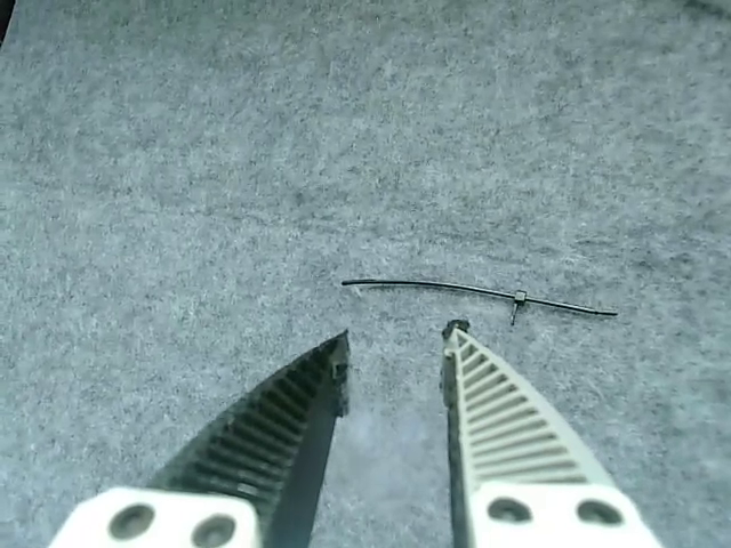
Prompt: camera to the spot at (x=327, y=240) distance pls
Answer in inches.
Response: 9.5 in.

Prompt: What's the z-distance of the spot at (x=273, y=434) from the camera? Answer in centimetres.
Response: 9.9 cm.

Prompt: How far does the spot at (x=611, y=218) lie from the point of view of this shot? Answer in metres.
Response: 0.198 m.

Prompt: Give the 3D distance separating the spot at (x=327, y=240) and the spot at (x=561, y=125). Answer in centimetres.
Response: 11.2 cm.

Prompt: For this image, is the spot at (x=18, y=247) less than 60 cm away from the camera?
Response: Yep.

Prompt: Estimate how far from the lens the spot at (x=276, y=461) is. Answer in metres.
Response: 0.093 m.

